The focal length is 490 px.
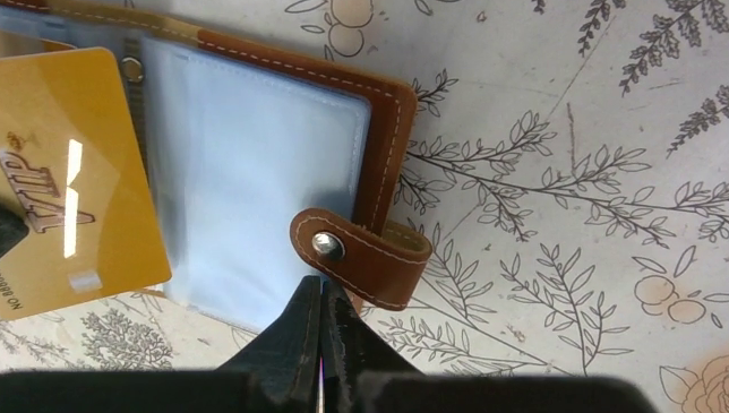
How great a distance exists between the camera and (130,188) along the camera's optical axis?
0.13 metres

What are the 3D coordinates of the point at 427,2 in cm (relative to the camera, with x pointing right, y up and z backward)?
(1.3, 4.5, -11.1)

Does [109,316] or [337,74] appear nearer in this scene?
[337,74]

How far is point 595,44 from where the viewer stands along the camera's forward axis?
0.11m

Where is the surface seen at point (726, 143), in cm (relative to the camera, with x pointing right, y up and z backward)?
(7.7, 1.3, -11.1)

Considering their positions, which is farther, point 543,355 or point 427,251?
point 543,355

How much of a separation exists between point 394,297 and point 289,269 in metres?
0.04

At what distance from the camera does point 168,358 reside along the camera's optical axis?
0.21 m

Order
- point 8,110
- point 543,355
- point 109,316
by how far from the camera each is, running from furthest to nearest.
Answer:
1. point 109,316
2. point 543,355
3. point 8,110

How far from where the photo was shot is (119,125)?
0.401ft

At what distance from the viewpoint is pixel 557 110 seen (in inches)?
4.56

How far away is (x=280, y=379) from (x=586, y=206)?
90 millimetres

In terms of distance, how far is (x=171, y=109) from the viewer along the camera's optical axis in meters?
0.13

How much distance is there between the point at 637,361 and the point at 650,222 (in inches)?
1.86

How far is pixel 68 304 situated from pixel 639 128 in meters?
0.17

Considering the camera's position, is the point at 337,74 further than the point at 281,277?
No

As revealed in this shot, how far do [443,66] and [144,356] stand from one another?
180 millimetres

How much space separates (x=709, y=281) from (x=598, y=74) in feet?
0.20

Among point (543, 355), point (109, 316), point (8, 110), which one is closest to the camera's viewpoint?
point (8, 110)

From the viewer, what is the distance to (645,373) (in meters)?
0.15

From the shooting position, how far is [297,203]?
0.455ft

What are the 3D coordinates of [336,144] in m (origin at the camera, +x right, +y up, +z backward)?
(-0.007, 0.016, -0.126)

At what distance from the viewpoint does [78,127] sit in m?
0.12
